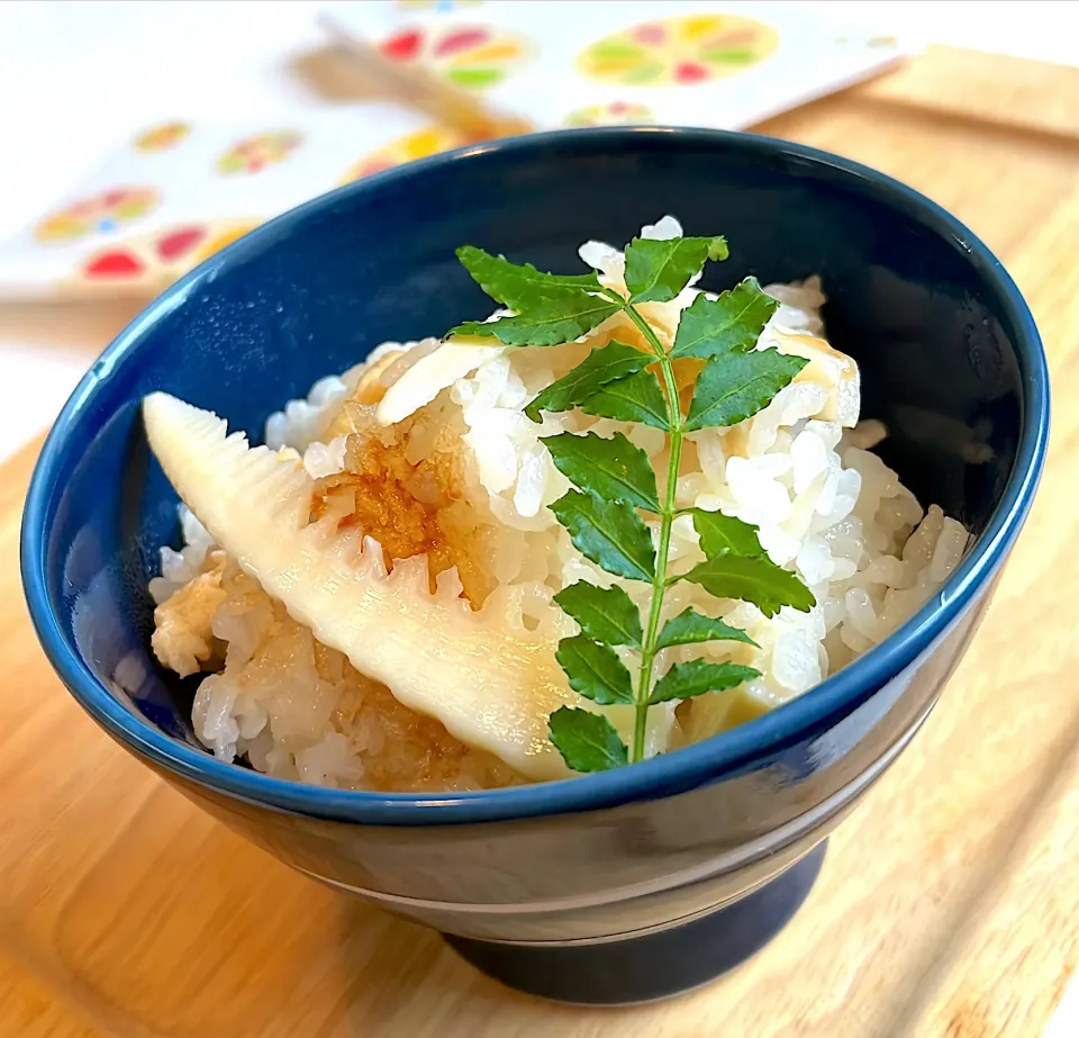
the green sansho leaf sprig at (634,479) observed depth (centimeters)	21
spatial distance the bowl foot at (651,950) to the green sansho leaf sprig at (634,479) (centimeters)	6
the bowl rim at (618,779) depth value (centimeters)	18
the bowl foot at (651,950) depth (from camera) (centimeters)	24
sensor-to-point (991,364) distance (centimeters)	23
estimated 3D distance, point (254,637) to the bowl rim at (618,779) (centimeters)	7
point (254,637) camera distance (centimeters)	24
